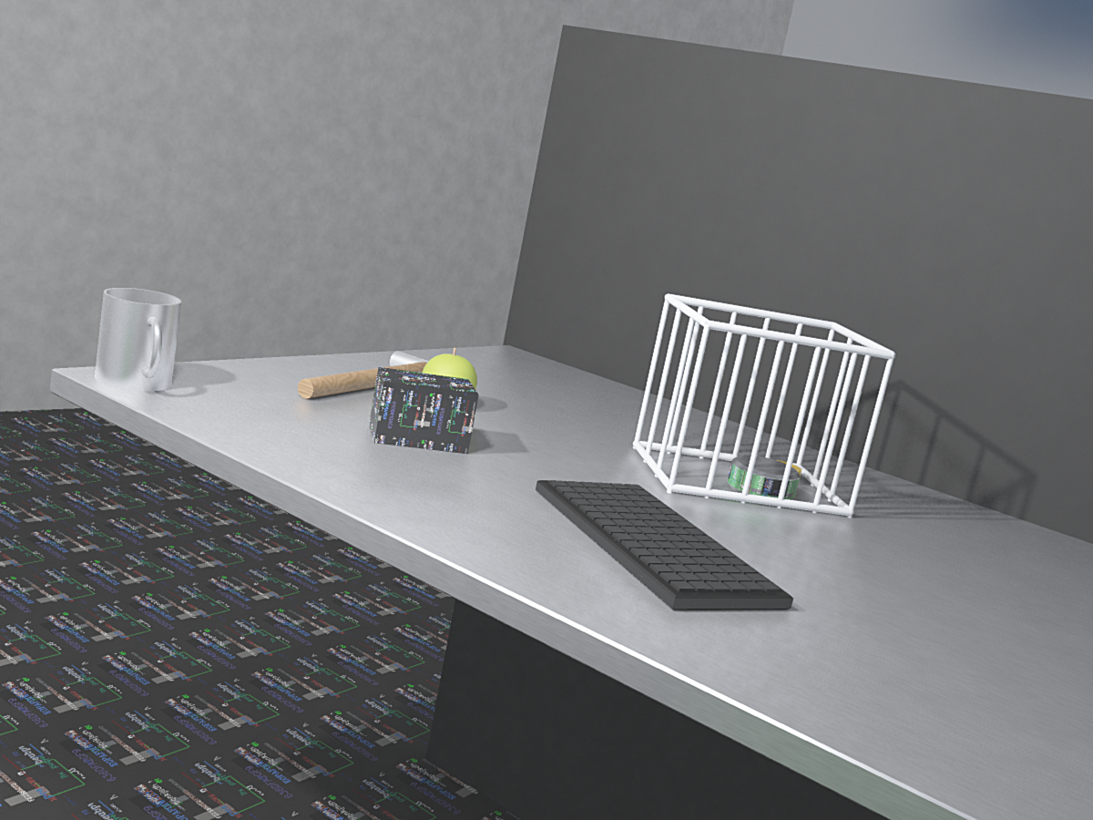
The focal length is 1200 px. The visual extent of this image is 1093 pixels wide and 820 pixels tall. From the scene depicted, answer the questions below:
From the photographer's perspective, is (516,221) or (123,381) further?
(516,221)

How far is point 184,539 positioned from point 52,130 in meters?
1.437

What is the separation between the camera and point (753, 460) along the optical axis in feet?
4.638

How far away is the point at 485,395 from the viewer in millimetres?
1703

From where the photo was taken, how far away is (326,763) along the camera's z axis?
2219mm

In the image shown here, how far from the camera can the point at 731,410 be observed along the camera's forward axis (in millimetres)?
1855

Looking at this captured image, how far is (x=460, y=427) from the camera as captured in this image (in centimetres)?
139.2

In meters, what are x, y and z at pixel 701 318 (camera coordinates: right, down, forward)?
(0.178, -0.105, 1.378)

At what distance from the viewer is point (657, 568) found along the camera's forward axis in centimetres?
110.0

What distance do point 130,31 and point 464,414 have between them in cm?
290.2

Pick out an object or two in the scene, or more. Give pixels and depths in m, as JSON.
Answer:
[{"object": "mug", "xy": [137, 339], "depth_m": 1.377}, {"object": "keyboard", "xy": [662, 548], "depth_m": 1.162}]

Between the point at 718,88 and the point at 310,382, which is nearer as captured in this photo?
the point at 310,382

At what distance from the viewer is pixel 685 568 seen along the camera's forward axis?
1117 millimetres

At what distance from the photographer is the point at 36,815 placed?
1915mm

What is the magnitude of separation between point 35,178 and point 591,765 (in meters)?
2.652

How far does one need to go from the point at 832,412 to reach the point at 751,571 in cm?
46.1

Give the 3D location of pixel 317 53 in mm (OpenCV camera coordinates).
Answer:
(-810, -1261, 4241)

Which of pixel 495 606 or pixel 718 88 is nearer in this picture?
pixel 495 606
